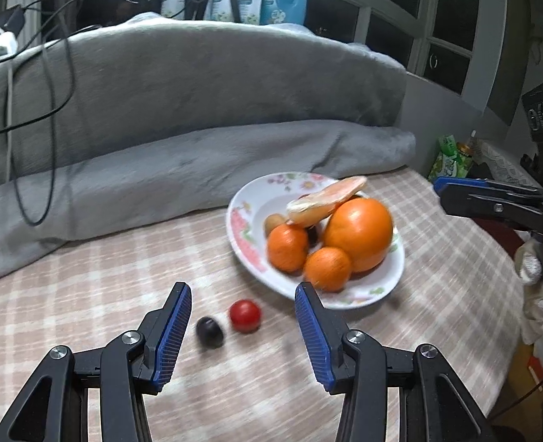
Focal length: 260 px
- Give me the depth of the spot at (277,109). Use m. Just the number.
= 0.309
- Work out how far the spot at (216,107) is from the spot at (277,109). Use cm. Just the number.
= 8.5
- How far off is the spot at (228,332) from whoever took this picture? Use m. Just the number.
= 0.181
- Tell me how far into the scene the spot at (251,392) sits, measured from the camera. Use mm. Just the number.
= 148
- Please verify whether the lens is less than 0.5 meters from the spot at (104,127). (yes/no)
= Yes.
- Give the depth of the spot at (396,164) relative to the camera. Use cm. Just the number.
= 42.4
